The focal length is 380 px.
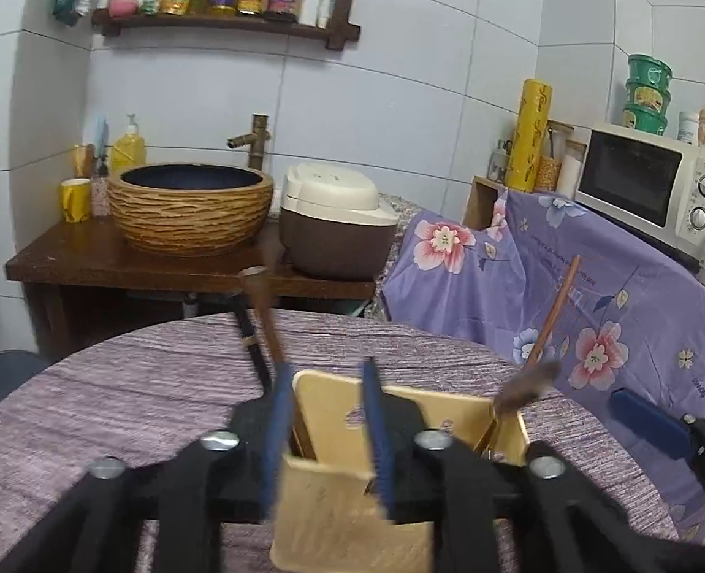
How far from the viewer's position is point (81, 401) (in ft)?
1.033

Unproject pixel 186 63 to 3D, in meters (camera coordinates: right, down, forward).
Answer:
(-0.455, -0.623, 0.843)

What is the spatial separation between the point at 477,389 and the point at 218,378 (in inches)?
12.99

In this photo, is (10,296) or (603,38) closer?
(10,296)

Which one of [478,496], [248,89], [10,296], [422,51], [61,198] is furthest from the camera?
[422,51]

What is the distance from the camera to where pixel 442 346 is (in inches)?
21.79

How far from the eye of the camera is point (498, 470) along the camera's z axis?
7.4cm

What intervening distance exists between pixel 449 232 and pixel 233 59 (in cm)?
75.2

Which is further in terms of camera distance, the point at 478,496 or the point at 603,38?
the point at 603,38

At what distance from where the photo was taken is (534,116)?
962 mm

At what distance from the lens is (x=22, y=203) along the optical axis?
571 mm

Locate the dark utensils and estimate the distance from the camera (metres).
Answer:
(264, 327), 0.154 metres

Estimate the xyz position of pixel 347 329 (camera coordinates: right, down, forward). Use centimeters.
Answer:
(-0.7, 6.5, 56.1)

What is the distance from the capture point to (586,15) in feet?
2.692

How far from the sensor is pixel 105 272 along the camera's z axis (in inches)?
23.46

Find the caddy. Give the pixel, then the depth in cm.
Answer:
(357, 524), 18.2 cm

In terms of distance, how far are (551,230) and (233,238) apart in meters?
0.793

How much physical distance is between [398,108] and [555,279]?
2.236ft

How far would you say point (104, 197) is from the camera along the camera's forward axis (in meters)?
0.806
